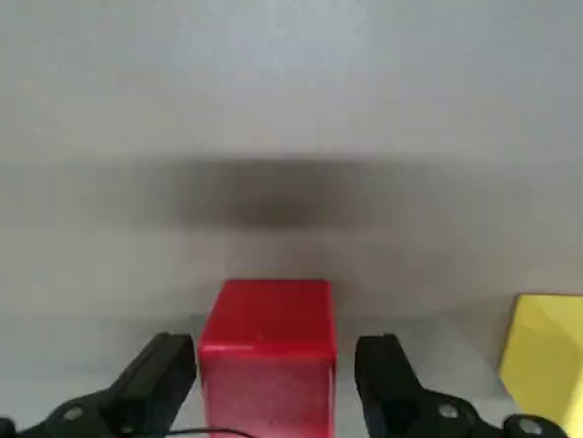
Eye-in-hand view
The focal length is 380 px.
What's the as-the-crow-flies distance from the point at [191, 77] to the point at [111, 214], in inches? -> Somewhere around 2.7in.
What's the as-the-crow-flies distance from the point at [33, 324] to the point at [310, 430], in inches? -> Somewhere around 5.5in.
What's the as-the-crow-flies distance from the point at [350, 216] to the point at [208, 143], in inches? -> Somewhere around 2.6in.
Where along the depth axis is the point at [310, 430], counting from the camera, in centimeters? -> Looks like 13.6cm.
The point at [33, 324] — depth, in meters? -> The camera is 0.182m from the point at [33, 324].
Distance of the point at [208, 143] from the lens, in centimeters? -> It's about 15.5cm away.
